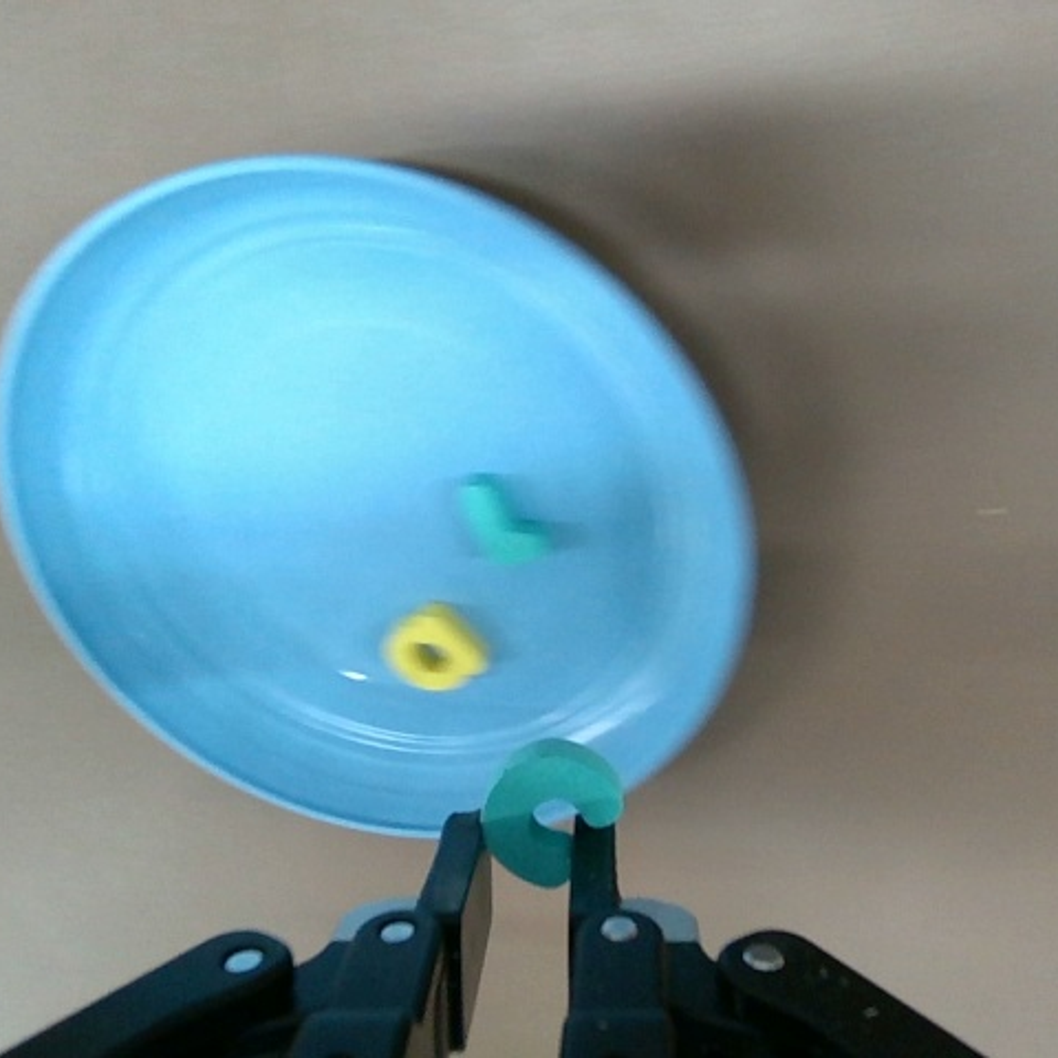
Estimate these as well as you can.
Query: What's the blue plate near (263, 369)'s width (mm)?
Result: approx. 194mm
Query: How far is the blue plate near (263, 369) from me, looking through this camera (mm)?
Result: approx. 221mm
